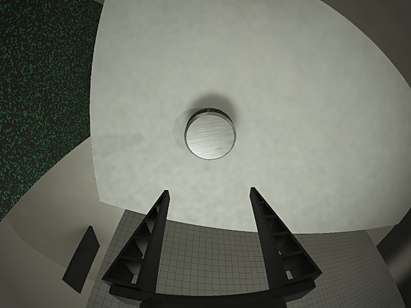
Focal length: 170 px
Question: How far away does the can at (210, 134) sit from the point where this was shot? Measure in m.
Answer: Approximately 0.273 m

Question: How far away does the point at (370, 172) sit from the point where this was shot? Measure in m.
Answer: Approximately 0.352 m

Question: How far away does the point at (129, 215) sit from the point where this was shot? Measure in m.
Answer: Approximately 0.668 m

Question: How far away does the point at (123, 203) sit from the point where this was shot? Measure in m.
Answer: Approximately 0.401 m

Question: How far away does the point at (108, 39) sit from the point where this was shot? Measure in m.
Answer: Approximately 0.224 m

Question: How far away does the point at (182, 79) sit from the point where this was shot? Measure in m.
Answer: Approximately 0.264 m

